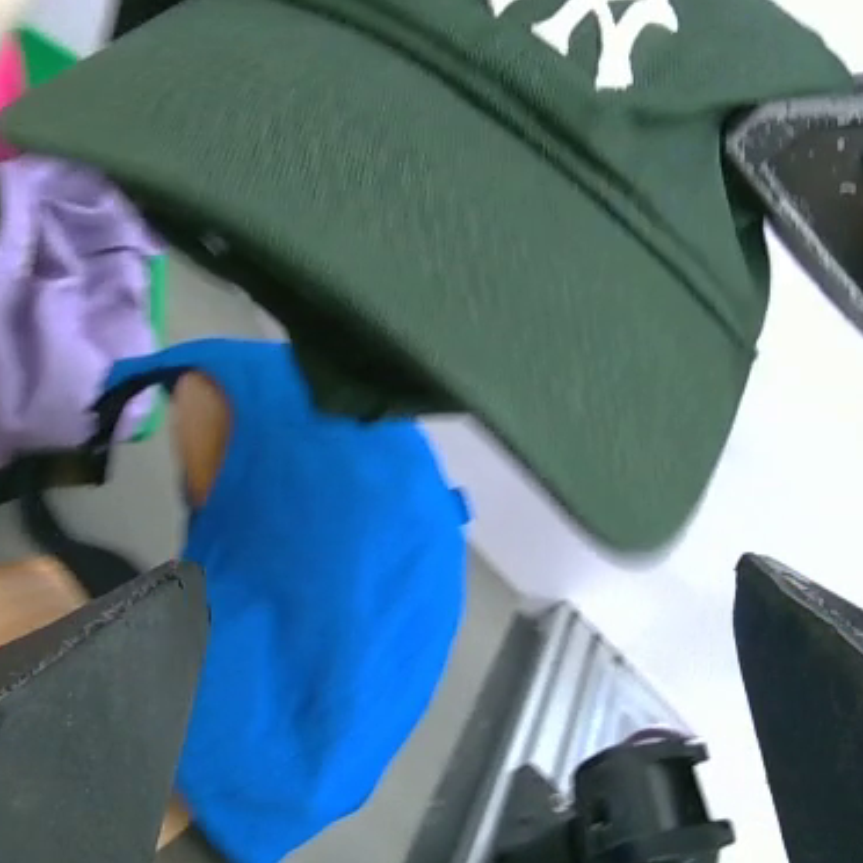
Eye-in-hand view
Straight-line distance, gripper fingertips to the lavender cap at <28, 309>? Approximately 344 mm.
